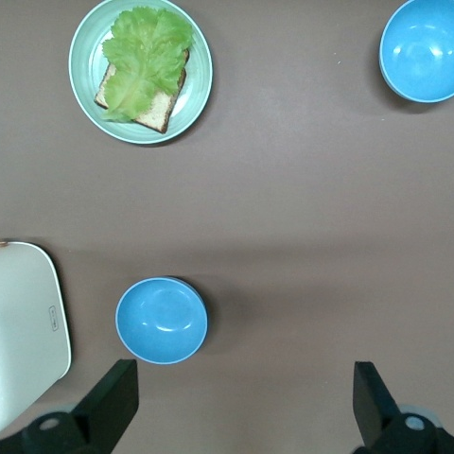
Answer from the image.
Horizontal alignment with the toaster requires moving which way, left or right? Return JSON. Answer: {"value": "left"}
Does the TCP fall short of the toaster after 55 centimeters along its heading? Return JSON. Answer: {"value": false}
